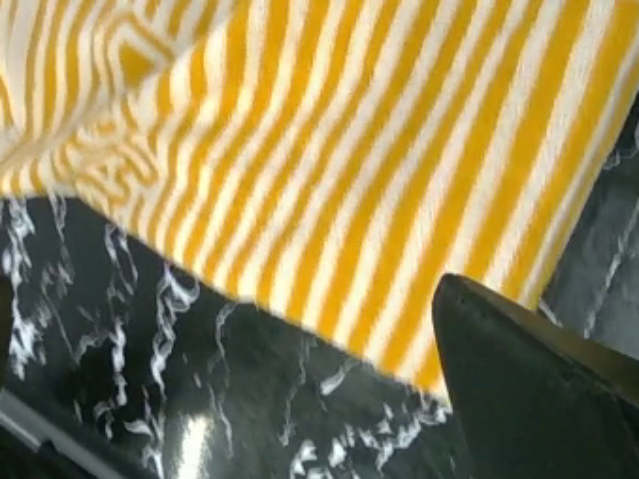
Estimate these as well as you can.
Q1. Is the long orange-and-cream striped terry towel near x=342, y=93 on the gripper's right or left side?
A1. right

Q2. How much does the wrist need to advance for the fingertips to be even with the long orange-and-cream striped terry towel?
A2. 159 mm

